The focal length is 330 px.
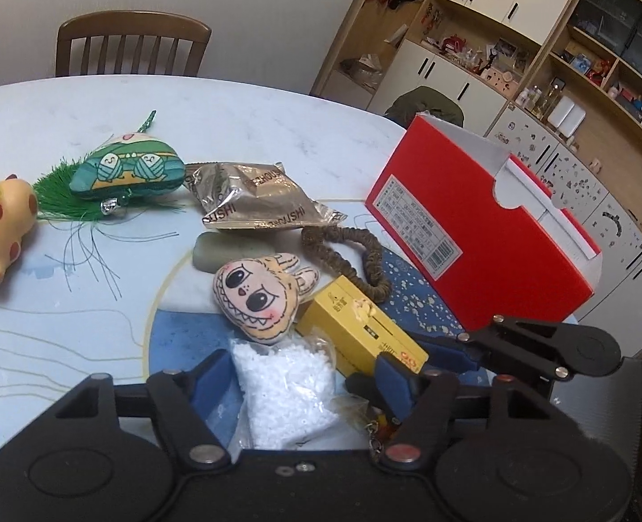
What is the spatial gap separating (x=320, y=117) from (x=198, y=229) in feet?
1.079

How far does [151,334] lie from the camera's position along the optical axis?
15.4cm

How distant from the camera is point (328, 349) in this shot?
178 mm

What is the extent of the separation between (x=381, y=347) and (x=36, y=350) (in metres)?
0.183

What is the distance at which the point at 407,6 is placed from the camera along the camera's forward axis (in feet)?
7.370

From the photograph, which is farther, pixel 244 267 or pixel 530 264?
pixel 530 264

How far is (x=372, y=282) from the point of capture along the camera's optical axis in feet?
0.829

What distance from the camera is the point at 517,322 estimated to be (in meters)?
0.175

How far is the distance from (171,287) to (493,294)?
23.7 centimetres

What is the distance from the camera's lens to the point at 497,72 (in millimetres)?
1798

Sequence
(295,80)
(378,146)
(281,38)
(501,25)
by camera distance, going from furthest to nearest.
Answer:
(501,25)
(295,80)
(281,38)
(378,146)

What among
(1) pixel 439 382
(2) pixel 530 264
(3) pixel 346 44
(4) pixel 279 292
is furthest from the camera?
(3) pixel 346 44

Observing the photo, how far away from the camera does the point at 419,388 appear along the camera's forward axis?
104mm

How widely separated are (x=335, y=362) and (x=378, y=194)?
0.192 m

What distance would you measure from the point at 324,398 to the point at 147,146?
0.191m

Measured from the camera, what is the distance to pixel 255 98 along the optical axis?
1.412 ft

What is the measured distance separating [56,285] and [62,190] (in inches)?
3.36

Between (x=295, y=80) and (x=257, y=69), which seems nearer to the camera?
(x=257, y=69)

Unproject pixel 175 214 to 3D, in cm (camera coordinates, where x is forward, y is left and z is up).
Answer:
(21.6, 10.2, 3.3)

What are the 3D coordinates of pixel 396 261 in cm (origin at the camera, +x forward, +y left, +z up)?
(29.3, -6.8, 0.0)

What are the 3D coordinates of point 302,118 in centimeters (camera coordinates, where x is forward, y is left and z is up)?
(43.8, 2.4, 20.0)

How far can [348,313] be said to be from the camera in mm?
182

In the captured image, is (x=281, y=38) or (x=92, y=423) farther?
(x=281, y=38)
